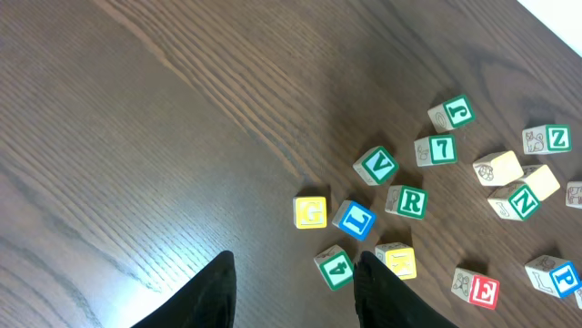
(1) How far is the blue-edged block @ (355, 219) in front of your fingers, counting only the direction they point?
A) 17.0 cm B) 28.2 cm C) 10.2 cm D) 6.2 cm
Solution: A) 17.0 cm
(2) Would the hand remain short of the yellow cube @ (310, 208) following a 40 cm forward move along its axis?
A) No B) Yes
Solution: A) No
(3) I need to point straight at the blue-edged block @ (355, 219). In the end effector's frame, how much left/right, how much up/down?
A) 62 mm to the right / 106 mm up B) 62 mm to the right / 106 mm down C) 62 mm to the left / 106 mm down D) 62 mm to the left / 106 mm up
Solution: B) 62 mm to the right / 106 mm down
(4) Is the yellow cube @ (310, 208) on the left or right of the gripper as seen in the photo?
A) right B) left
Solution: A) right
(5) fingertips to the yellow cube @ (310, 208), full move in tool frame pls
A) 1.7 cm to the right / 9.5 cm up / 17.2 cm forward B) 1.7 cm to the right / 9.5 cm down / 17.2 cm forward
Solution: B) 1.7 cm to the right / 9.5 cm down / 17.2 cm forward
